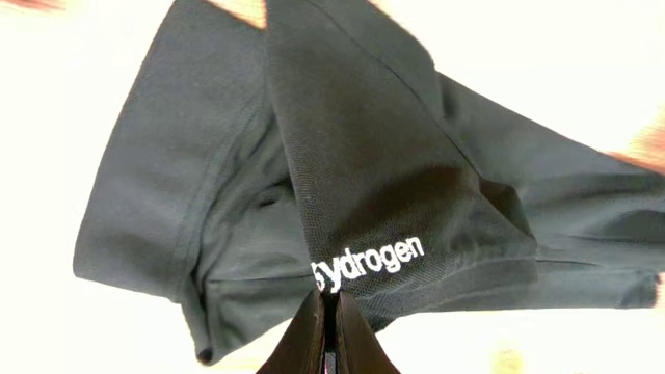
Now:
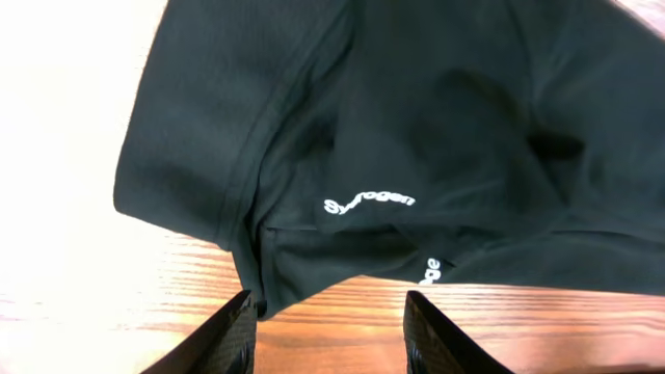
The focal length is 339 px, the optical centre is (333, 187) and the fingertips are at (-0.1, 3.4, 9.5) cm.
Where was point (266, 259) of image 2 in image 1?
[211, 308]
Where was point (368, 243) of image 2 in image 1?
[300, 286]
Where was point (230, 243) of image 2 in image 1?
[178, 297]
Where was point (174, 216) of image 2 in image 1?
[126, 277]
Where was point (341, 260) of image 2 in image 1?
[279, 303]
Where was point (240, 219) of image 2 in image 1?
[187, 275]
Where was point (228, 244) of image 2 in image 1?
[176, 298]
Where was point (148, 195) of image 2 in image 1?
[103, 261]
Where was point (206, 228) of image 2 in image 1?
[155, 285]
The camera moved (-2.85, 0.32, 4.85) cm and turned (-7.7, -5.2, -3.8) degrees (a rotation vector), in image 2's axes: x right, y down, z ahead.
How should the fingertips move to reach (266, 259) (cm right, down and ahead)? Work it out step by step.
Match in image 1: (211, 308)
Lens distortion: small
Corrected for the turn = (211, 308) rotated by (7.7, 5.2, 3.8) degrees = (243, 249)
Disparity in x = 243 - 266 = -23 px
Pixels from centre = 243 - 333 = -90 px
Depth = (focal length * move right - pixels from centre * move ahead) / disparity = (339 * (-2.85) - (-90) * 4.85) / (-23) = (-966.15 - (-436.5)) / (-23) = -529.65 / (-23) = 23.0 cm
Right of the camera = (x - centre x) * depth / focal length = (266 - 333) * 23.0 / 339 = -4.5 cm
Down from the camera = (y - centre y) * depth / focal length = (259 - 187) * 23.0 / 339 = 4.9 cm
Offset = (right, down, depth) - fingertips = (-4.5, 4.9, 23.0) - (-0.1, 3.4, 9.5) = (-4.4, 1.5, 13.5) cm
Is that point where the fingertips would close? no
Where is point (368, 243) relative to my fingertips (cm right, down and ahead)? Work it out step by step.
Match in image 1: (300, 286)
Lens distortion: small
Corrected for the turn = (300, 286) rotated by (7.7, 5.2, 3.8) degrees = (327, 236)
Disparity in x = 327 - 368 = -41 px
Pixels from centre = 327 - 333 = -6 px
Depth = (focal length * move right - pixels from centre * move ahead) / disparity = (339 * (-2.85) - (-6) * 4.85) / (-41) = (-966.15 - (-29.1)) / (-41) = -937.05 / (-41) = 22.9 cm
Right of the camera = (x - centre x) * depth / focal length = (368 - 333) * 22.9 / 339 = 2.4 cm
Down from the camera = (y - centre y) * depth / focal length = (243 - 187) * 22.9 / 339 = 3.8 cm
Offset = (right, down, depth) - fingertips = (2.4, 3.8, 22.9) - (-0.1, 3.4, 9.5) = (2.5, 0.4, 13.4) cm
Is that point where the fingertips would close? no
